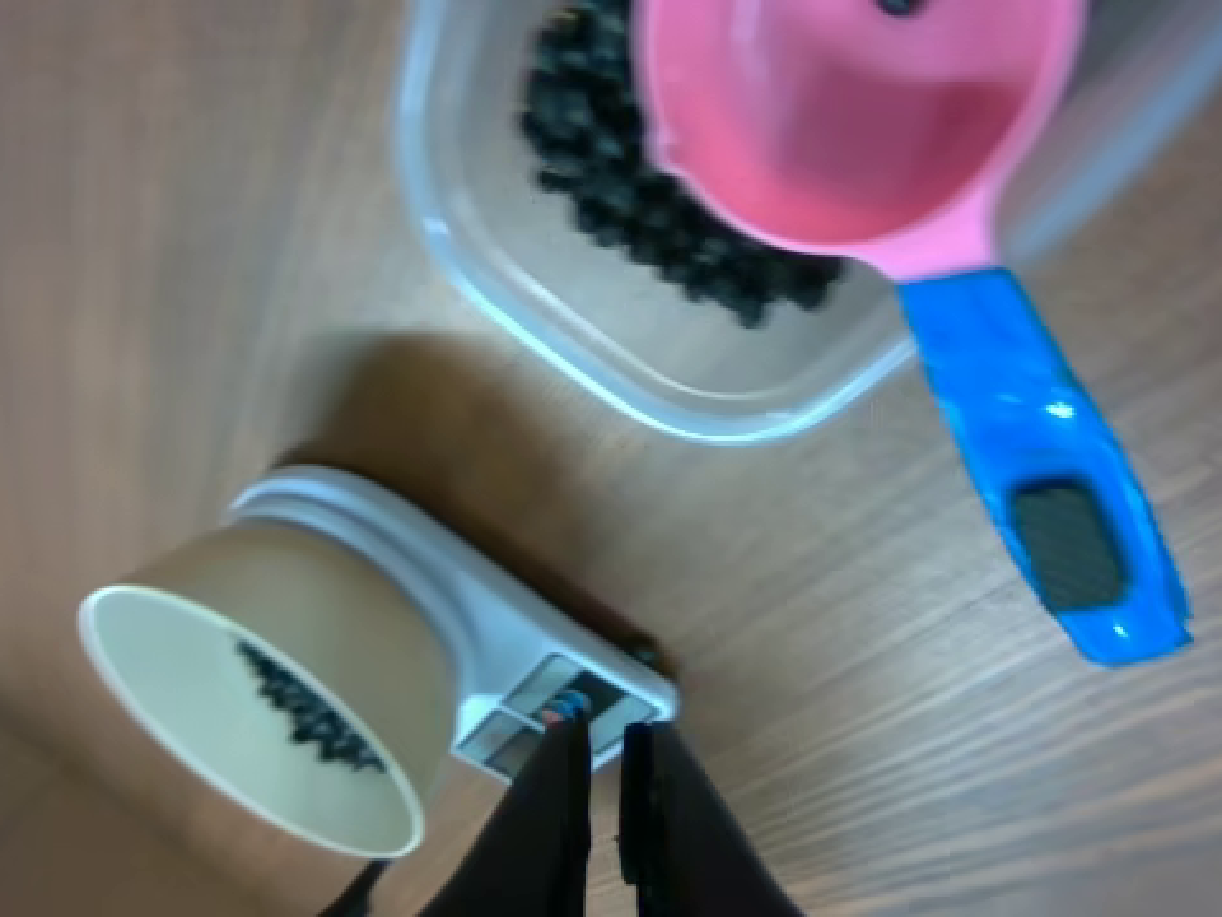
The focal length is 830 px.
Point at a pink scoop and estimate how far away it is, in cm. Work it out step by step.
Position in the image: (846, 118)
Opposite edges: (650, 140), (1034, 140)
Apparent size = 1034 − 650 = 384 px
Actual size ≈ 7.0 cm
Depth = focal length × actual size ÷ apparent size = 830 × 7.0 ÷ 384 = 15.1 cm
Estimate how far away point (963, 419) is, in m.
0.15
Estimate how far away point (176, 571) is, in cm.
30.4
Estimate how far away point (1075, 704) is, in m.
0.29
